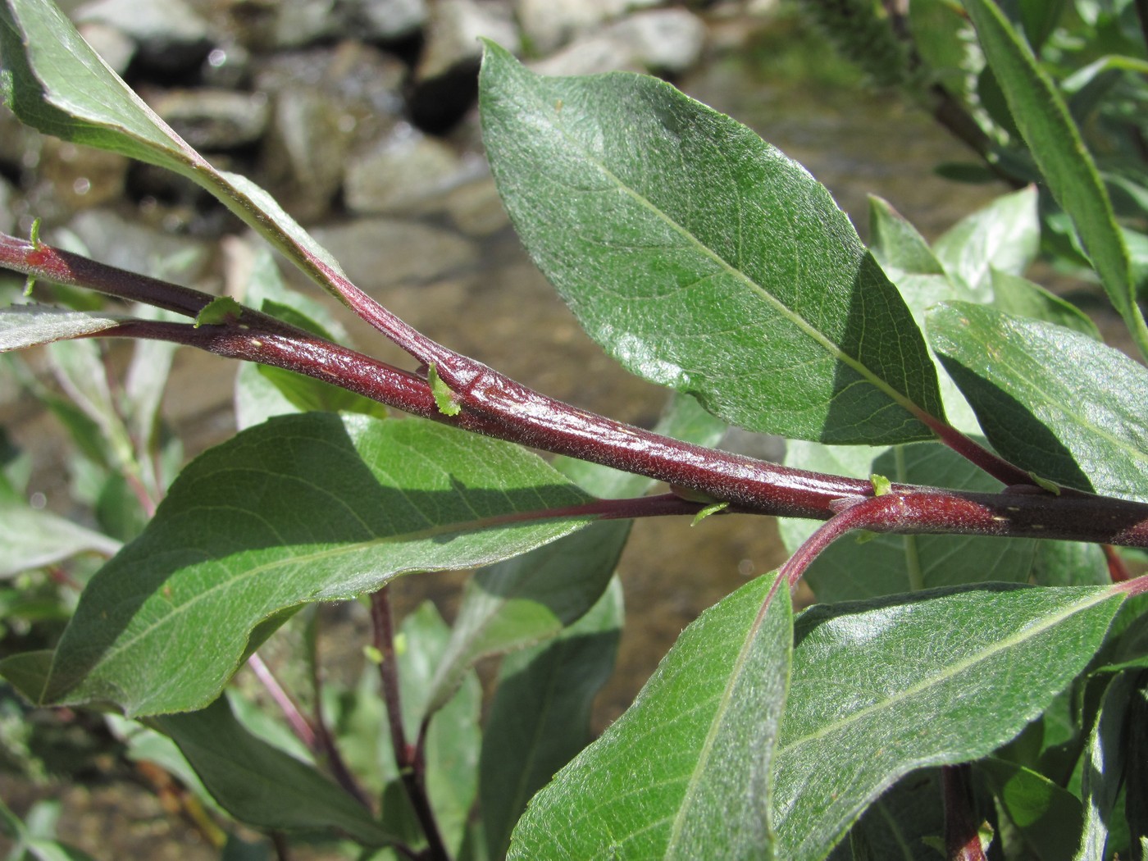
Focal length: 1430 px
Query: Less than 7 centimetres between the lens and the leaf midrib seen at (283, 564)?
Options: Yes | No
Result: No
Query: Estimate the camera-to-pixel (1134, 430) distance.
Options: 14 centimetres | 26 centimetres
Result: 14 centimetres
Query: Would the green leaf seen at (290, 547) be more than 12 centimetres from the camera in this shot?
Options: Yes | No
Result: Yes
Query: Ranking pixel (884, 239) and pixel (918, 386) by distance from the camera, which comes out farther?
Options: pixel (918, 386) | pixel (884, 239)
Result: pixel (884, 239)
